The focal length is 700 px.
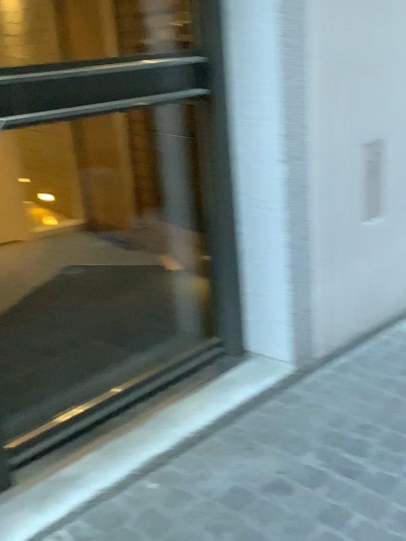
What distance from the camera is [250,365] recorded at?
8.59 ft

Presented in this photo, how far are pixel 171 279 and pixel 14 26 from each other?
7.10 feet

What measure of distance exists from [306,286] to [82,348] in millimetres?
1003

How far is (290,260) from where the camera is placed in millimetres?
2492

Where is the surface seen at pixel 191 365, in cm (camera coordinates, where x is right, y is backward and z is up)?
(-4, -259, -35)

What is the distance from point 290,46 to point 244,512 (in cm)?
146

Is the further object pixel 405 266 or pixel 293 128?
pixel 405 266

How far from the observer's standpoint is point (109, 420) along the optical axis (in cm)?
229

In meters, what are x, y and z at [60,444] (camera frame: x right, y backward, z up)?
(-0.44, -2.16, -0.53)

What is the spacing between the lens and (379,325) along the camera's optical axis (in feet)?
10.1

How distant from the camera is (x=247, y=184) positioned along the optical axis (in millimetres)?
2472

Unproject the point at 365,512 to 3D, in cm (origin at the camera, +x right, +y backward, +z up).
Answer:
(44, -188, -65)

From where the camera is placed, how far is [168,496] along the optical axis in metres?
1.99

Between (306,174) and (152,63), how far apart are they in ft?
2.18

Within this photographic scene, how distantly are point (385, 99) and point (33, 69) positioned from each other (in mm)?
1472

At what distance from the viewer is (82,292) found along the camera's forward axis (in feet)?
12.0

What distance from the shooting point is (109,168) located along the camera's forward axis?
4.36 meters

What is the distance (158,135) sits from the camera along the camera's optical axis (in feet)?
12.6

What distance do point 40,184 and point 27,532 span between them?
3.21m
